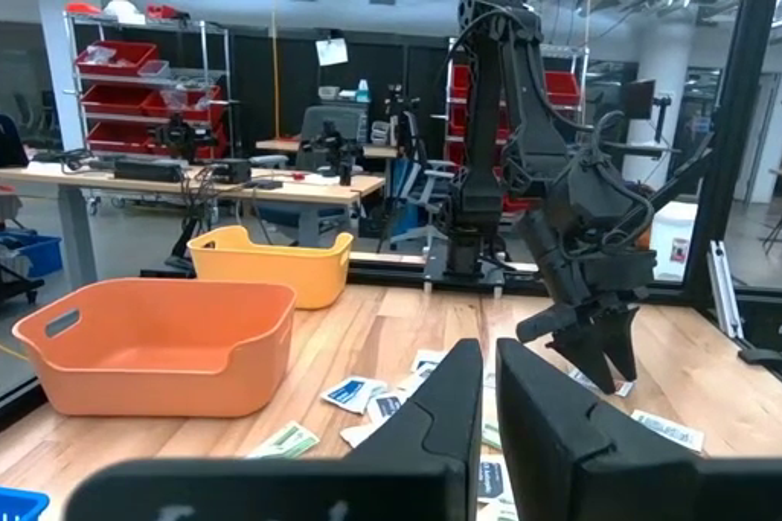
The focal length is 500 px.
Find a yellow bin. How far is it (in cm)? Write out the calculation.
Position in the image: (233, 259)
Edges: (194, 262), (346, 272)
Apparent span = √((346 - 194)² + (272 - 262)²) = 152 px
Real span ≈ 19.2 cm
Depth = focal length × real span / apparent span = 500 × 19.2 / 152 = 63.2 cm
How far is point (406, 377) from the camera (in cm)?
50.5
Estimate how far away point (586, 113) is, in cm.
433.0
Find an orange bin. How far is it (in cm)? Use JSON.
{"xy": [148, 348], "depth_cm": 50.9}
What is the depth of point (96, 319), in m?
0.474
